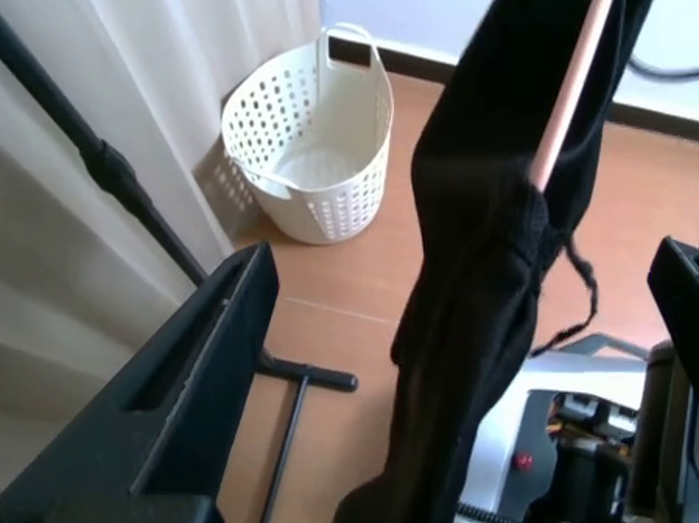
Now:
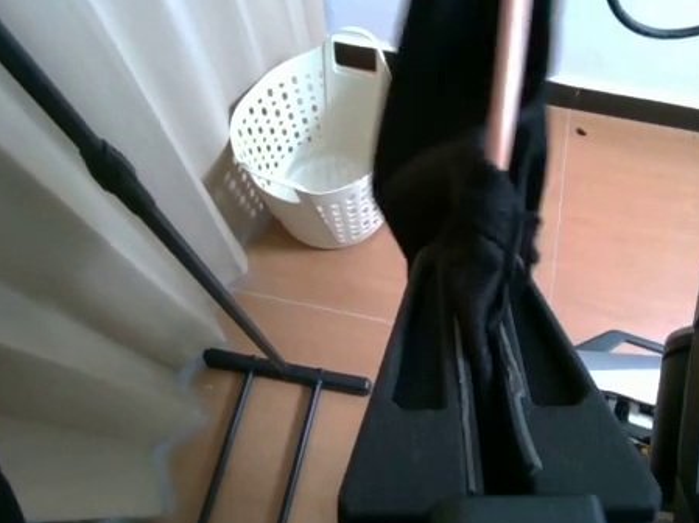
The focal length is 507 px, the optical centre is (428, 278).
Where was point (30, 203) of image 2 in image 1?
[22, 197]
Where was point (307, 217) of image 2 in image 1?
[297, 213]
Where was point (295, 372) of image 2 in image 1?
[281, 367]
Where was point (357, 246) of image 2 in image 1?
[346, 243]
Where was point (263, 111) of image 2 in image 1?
[255, 104]
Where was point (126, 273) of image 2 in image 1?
[116, 267]
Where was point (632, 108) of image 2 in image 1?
[621, 113]
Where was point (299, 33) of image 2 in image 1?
[294, 27]
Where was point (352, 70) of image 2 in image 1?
[346, 66]
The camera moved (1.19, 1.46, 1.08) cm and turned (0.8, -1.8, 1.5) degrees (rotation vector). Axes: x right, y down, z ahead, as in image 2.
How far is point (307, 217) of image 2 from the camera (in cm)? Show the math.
In image 1: (297, 213)
Lens distortion: small
With the camera's turn undone = (297, 213) rotated by (-0.8, 1.8, -1.5) degrees = (313, 224)
Disparity in y = 224 - 217 = 7 px, too small to triangulate
Depth ~ 116.7 cm
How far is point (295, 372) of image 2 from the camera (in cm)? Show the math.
In image 1: (281, 367)
Lens distortion: small
With the camera's turn undone = (281, 367) rotated by (-0.8, 1.8, -1.5) degrees = (300, 377)
Disparity in x = 300 - 295 = 5 px, too small to triangulate
Depth ~ 118.8 cm
